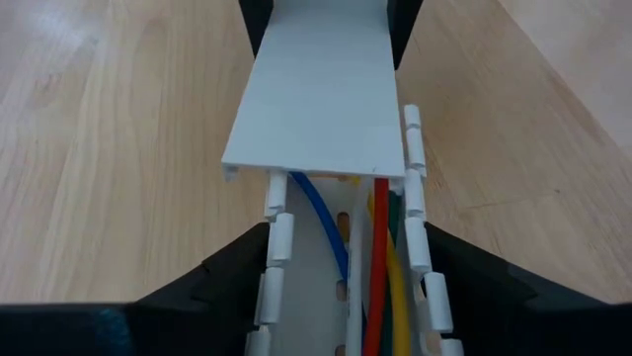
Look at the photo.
The depth at the lid located at (321, 99) is 104 mm.
In end-effector coordinates, the vertical delta from the gripper's pointing axis to the lid located at (321, 99) is 44 mm up.
The gap between the jaw tips and the channel located at (277, 248) is about 34 mm.
